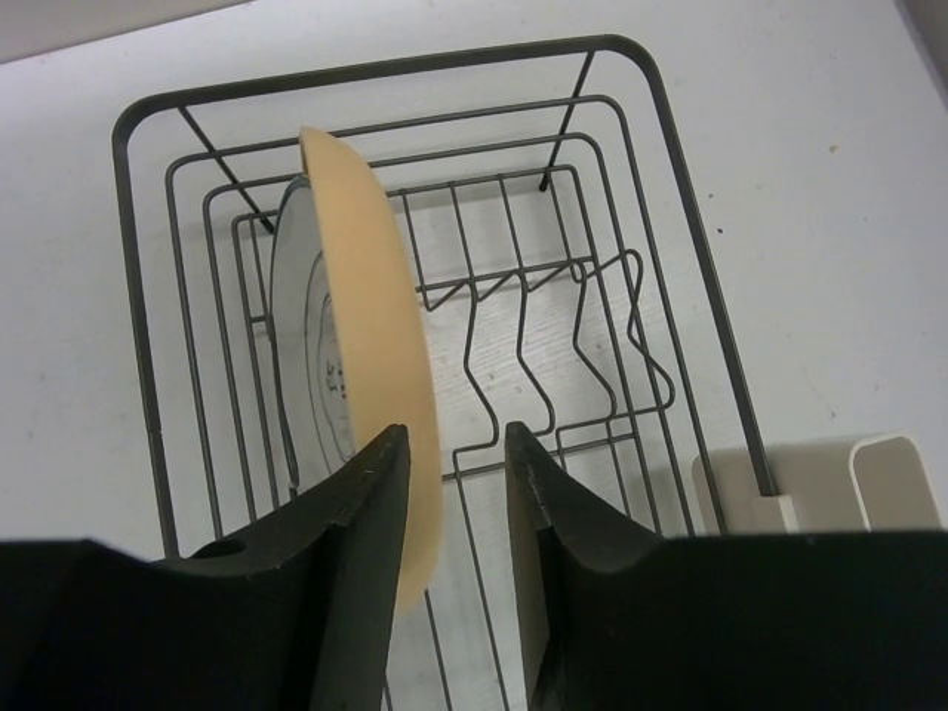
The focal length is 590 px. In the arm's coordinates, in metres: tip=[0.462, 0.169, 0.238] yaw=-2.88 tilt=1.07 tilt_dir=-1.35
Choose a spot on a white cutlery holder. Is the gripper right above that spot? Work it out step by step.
White cutlery holder: pixel (845, 482)
Going straight down, the gripper lands at: (445, 460)
Gap right in the picture ~ 0.146 m
Gap up in the picture ~ -0.014 m
Picture right, in the arm's axes = (cos(yaw), sin(yaw)) = (cos(-2.88), sin(-2.88)) = (-0.966, -0.259)
Picture up, in the arm's axes = (-sin(yaw), cos(yaw)) = (0.259, -0.966)
Move = gap right * picture right + gap up * picture up = 0.146 * (-0.966, -0.259) + (-0.014) * (0.259, -0.966) = (-0.145, -0.024) m
New position = tip + move = (0.462, 0.169) + (-0.145, -0.024) = (0.317, 0.145) m
Distance to move = sqrt((-0.145)**2 + (-0.024)**2) = 0.147 m
Lined up (within 0.02 m)? 0.147 >= 0.02, so no
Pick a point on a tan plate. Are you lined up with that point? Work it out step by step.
Tan plate: pixel (371, 326)
Going straight down, the gripper lands at: (445, 460)
Gap right in the picture ~ -0.022 m
Gap up in the picture ~ 0.027 m
Picture right, in the arm's axes = (cos(yaw), sin(yaw)) = (cos(-2.88), sin(-2.88)) = (-0.966, -0.259)
Picture up, in the arm's axes = (-sin(yaw), cos(yaw)) = (0.259, -0.966)
Move = gap right * picture right + gap up * picture up = -0.022 * (-0.966, -0.259) + 0.027 * (0.259, -0.966) = (0.028, -0.020) m
New position = tip + move = (0.462, 0.169) + (0.028, -0.020) = (0.490, 0.149) m
Distance to move = sqrt(0.028**2 + (-0.020)**2) = 0.034 m
Lined up (within 0.02 m)? 0.034 >= 0.02, so no
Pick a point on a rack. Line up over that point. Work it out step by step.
Rack: pixel (371, 68)
Going straight down, the gripper lands at: (445, 460)
Gap right in the picture ~ -0.034 m
Gap up in the picture ~ 0.163 m
Picture right, in the arm's axes = (cos(yaw), sin(yaw)) = (cos(-2.88), sin(-2.88)) = (-0.966, -0.259)
Picture up, in the arm's axes = (-sin(yaw), cos(yaw)) = (0.259, -0.966)
Move = gap right * picture right + gap up * picture up = -0.034 * (-0.966, -0.259) + 0.163 * (0.259, -0.966) = (0.075, -0.149) m
New position = tip + move = (0.462, 0.169) + (0.075, -0.149) = (0.537, 0.020) m
Distance to move = sqrt(0.075**2 + (-0.149)**2) = 0.167 m
Lined up before moving (within 0.02 m)? 0.167 >= 0.02, so no
